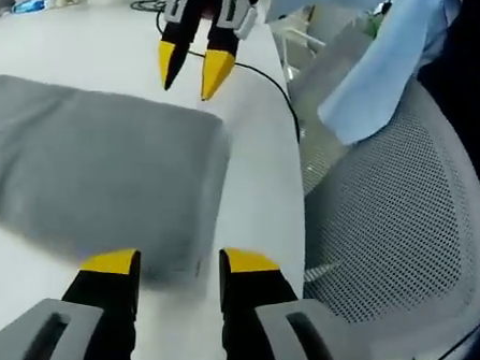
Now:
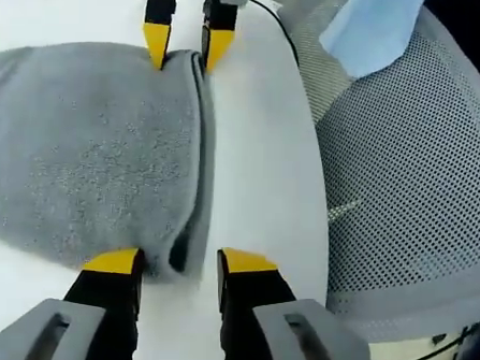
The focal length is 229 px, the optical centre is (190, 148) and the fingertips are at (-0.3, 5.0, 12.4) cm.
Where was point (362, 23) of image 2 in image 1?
[360, 88]
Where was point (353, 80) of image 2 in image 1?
[344, 148]
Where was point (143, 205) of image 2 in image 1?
[156, 222]
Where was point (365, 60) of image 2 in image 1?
[357, 125]
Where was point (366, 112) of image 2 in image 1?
[352, 176]
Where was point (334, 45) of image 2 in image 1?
[332, 114]
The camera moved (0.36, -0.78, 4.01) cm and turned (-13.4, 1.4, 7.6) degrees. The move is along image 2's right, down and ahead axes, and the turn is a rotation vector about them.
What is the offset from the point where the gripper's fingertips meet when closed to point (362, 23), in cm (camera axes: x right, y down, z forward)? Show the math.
In image 1: (360, 88)
Lens distortion: too large to triangulate
Estimated depth ≈ 15.3 cm
Right of the camera ≈ 17.3 cm
Down from the camera ≈ -12.5 cm
From the fingertips = (right, down, depth) − fingertips = (17.3, -12.5, 15.3) − (-0.3, 5.0, 12.4) = (17.6, -17.5, 2.9) cm
Would closing now pinch that exact spot? no
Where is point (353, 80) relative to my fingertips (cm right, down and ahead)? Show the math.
In image 1: (344, 148)
Lens distortion: too large to triangulate
Estimated depth ≈ 18.6 cm
Right of the camera ≈ 17.2 cm
Down from the camera ≈ -7.2 cm
From the fingertips = (right, down, depth) − fingertips = (17.2, -7.2, 18.6) − (-0.3, 5.0, 12.4) = (17.5, -12.2, 6.2) cm
Would closing now pinch that exact spot? no
